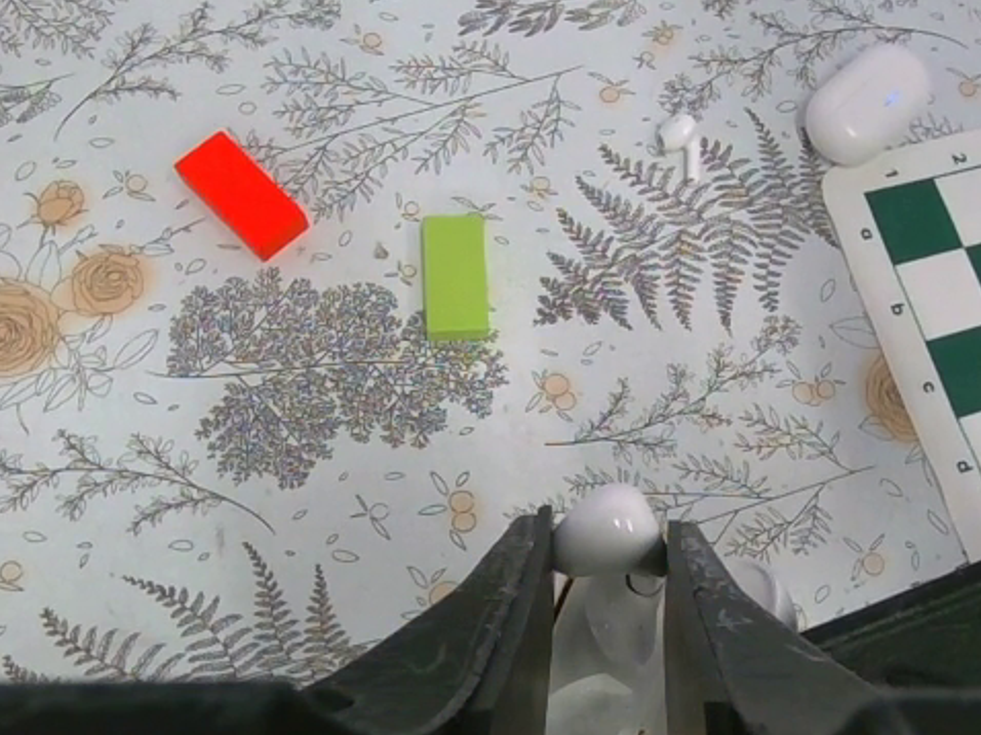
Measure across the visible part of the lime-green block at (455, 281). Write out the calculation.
Actual span ≈ 5.2 cm
Edge pixels: (452, 217), (458, 340)
Apparent span = sqrt((458 - 452)^2 + (340 - 217)^2) = 123 px
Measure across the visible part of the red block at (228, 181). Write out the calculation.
Actual span ≈ 5.3 cm
Edge pixels: (195, 148), (288, 241)
Apparent span = sqrt((288 - 195)^2 + (241 - 148)^2) = 132 px
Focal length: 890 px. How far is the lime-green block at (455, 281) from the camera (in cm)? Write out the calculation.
Depth = focal length * actual span / apparent span = 890 * 5.2 / 123 = 37.6 cm
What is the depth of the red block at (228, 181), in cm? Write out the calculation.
Depth = focal length * actual span / apparent span = 890 * 5.3 / 132 = 35.7 cm
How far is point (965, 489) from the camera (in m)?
0.38
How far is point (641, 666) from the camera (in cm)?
15.6
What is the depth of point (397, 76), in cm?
38.6
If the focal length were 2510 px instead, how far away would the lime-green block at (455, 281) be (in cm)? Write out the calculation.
Depth = focal length * actual span / apparent span = 2510 * 5.2 / 123 = 106.1 cm
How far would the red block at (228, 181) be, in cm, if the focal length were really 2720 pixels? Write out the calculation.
Depth = focal length * actual span / apparent span = 2720 * 5.3 / 132 = 109.2 cm
